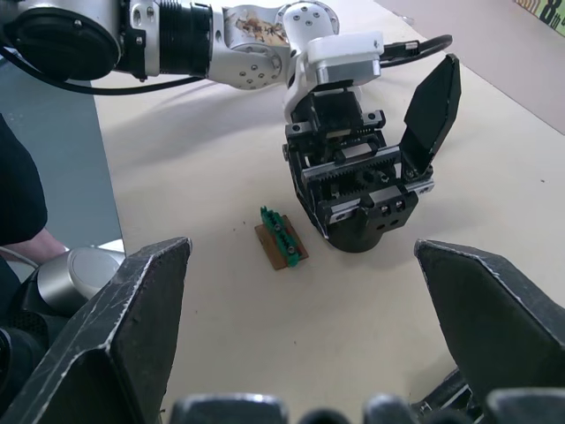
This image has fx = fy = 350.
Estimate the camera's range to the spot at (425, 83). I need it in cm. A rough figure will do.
18 centimeters
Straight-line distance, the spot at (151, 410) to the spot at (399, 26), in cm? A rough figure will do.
48 centimeters
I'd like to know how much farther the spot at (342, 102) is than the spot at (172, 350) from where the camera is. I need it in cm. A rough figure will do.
14 centimeters
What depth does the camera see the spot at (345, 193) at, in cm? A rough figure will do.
22 centimeters
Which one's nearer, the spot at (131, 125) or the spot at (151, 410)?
the spot at (151, 410)
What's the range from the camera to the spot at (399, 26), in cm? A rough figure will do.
43 centimeters
